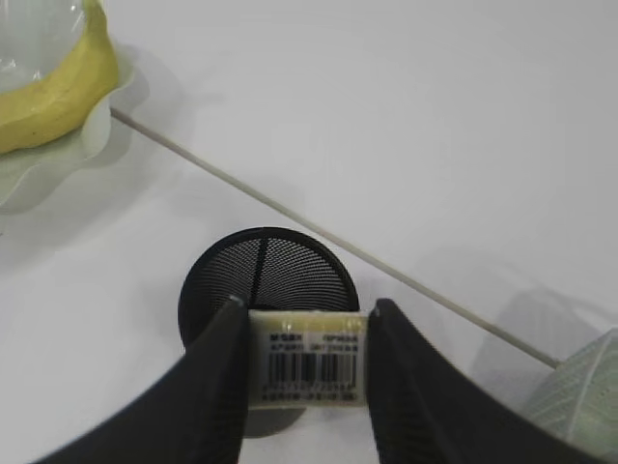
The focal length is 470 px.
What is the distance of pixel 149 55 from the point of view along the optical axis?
0.437m

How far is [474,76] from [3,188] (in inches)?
17.15

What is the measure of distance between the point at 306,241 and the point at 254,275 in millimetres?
49

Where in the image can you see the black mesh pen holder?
(266, 275)

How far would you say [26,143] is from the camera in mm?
346

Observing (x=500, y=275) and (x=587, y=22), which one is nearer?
(x=500, y=275)

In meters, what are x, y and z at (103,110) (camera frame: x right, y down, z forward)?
(-0.141, -0.070, 0.324)

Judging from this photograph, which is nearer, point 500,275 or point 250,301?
point 250,301

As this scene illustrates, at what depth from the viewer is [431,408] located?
0.237 feet

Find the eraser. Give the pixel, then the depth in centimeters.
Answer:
(309, 371), 11.1 centimeters

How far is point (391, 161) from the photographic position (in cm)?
41.5

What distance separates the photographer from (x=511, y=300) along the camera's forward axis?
1.181ft

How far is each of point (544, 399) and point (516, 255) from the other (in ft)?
0.474

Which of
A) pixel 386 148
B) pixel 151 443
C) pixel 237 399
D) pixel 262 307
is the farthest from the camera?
pixel 386 148

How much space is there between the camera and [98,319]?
303 millimetres

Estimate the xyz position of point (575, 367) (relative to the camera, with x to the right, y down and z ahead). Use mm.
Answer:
(141, 82, 256)

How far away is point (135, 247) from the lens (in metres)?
0.333

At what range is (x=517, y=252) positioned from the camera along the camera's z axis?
1.261ft

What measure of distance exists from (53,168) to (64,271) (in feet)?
0.237
